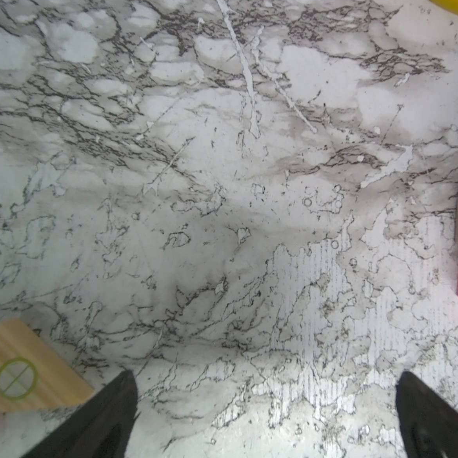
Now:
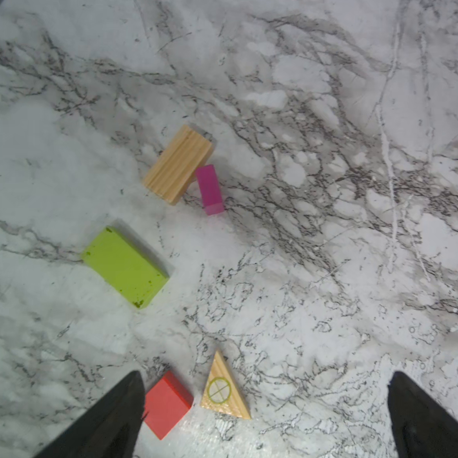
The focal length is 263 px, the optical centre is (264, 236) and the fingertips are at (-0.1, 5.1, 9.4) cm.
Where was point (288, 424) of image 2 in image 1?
[159, 387]
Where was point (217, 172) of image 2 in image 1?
out of view
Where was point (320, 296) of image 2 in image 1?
[162, 199]
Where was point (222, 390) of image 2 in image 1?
[20, 377]
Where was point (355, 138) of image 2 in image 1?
out of view
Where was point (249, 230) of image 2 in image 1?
[29, 142]
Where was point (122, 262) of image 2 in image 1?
out of view
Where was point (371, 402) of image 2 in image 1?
[274, 315]
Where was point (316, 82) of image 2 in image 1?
out of view
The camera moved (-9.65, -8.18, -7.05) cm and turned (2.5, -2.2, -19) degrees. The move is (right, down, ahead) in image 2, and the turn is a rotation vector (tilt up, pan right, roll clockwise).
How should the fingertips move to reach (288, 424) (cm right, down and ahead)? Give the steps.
Match in image 1: (159, 387)
Lens distortion: small
With the camera's turn undone = (159, 387) rotated by (-2.5, 2.2, 19) degrees = (123, 358)
Parallax in x = 123 - 288 = -165 px
Pixels from centre = 123 - 264 = -141 px
Depth = (focal length * move right - pixels from centre * move ahead) / parallax = (263 * (-9.65) - (-141) * (-7.05)) / (-165) = (-2537.95 - 994.05) / (-165) = -3532 / (-165) = 21.4 cm
Right of the camera ≈ 1.9 cm
Down from the camera ≈ 14.3 cm
From the fingertips = (right, down, depth) - fingertips = (1.9, 14.3, 21.4) - (-0.1, 5.1, 9.4) = (2.0, 9.2, 12.0) cm
Between the fingers? no
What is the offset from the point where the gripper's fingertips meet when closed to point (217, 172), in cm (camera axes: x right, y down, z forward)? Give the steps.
Match in image 1: out of view, so can't triangulate
Depth ≈ 23.7 cm
Right of the camera ≈ -4.2 cm
Down from the camera ≈ -5.4 cm
From the fingertips = (right, down, depth) - fingertips = (-4.2, -5.4, 23.7) - (-0.1, 5.1, 9.4) = (-4.1, -10.5, 14.3) cm
Between the fingers? no
